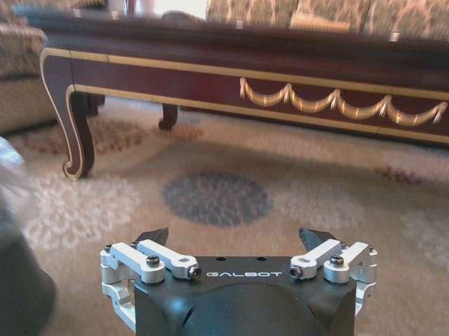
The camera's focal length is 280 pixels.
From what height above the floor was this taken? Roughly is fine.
~459 millimeters
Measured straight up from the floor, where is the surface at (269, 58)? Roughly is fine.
~446 millimeters
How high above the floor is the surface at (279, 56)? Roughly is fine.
~452 millimeters
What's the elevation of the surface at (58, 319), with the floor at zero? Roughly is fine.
~0 millimeters
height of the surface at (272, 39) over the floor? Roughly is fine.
~487 millimeters
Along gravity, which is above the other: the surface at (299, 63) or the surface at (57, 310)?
the surface at (299, 63)
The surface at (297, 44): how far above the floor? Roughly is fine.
~481 millimeters
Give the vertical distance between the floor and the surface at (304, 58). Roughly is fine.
~454 millimeters
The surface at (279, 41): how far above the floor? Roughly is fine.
~485 millimeters
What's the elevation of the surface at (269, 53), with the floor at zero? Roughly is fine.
~458 millimeters
